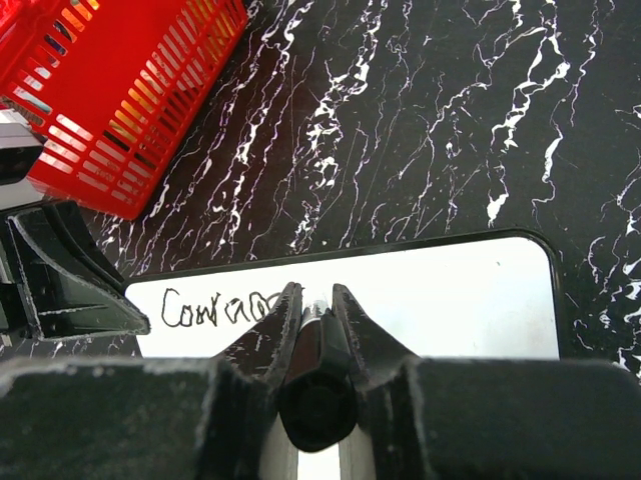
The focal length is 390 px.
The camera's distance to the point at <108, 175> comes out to 48.2cm.
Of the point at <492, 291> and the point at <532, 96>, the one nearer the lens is the point at <492, 291>.
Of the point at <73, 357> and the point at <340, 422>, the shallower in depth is the point at <340, 422>.
